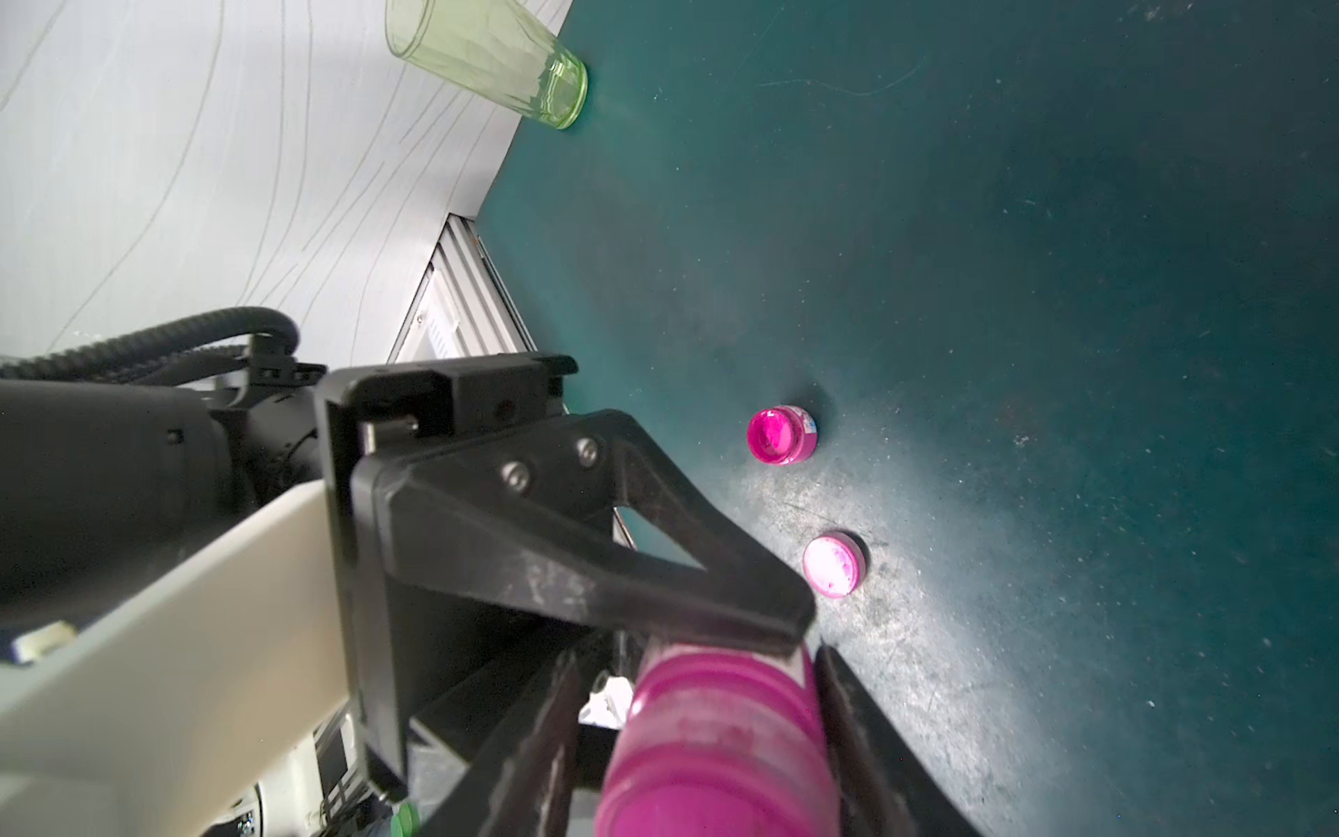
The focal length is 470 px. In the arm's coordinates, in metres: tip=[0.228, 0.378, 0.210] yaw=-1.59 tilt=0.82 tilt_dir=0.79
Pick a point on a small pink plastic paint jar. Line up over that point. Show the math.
Small pink plastic paint jar: at (783, 431)
Where the gripper would land: (914, 533)
Gap right in the picture ≈ -0.060 m
Gap up in the picture ≈ 0.051 m
Picture right, in the arm's axes = (cos(yaw), sin(yaw)) = (cos(-1.59), sin(-1.59)) = (-0.019, -1.000)
Picture up, in the arm's axes = (-sin(yaw), cos(yaw)) = (1.000, -0.019)
Move = gap right × picture right + gap up × picture up = -0.060 × (-0.019, -1.000) + 0.051 × (1.000, -0.019) = (0.052, 0.059) m
Target = tip + move = (0.228, 0.378) + (0.052, 0.059) = (0.280, 0.437) m
Length of the move = √(0.052² + 0.059²) = 0.079 m
Lined up before the move (within 0.02 m)? 0.079 ≥ 0.02, so no
